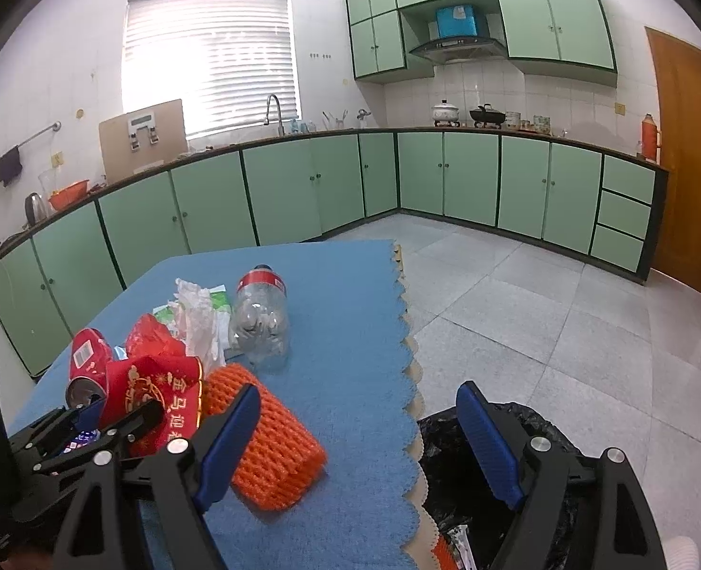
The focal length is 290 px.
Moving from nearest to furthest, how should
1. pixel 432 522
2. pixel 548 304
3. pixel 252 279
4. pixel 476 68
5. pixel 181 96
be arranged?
pixel 432 522, pixel 252 279, pixel 548 304, pixel 181 96, pixel 476 68

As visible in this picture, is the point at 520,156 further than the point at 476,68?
No

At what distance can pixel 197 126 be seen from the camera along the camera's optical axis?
169.0 centimetres

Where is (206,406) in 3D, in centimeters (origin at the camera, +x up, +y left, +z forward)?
(-8.7, 10.8, 18.4)

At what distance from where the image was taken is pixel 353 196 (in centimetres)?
217.9

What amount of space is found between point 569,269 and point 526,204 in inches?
21.05

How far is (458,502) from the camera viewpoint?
16.47 inches

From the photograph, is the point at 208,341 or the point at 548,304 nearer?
the point at 208,341

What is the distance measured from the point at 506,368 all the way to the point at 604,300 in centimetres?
85.9

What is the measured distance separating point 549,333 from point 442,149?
5.280 feet

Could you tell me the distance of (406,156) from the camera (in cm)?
228.5

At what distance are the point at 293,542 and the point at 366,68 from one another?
3089 millimetres

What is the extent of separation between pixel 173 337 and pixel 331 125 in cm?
264.0

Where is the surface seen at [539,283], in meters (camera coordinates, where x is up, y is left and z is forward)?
(0.024, -0.989, 1.307)

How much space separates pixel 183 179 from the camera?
1333 millimetres

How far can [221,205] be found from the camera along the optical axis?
5.048 feet

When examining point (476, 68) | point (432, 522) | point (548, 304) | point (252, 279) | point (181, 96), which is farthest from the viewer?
point (476, 68)

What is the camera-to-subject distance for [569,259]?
1.530m

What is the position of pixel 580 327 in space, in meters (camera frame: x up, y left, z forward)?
(-0.163, -0.992, 0.970)

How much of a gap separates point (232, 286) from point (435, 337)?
0.823 m

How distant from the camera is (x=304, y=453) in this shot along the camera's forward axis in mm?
156

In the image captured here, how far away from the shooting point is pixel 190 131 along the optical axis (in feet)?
5.480

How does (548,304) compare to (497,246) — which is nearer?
(548,304)
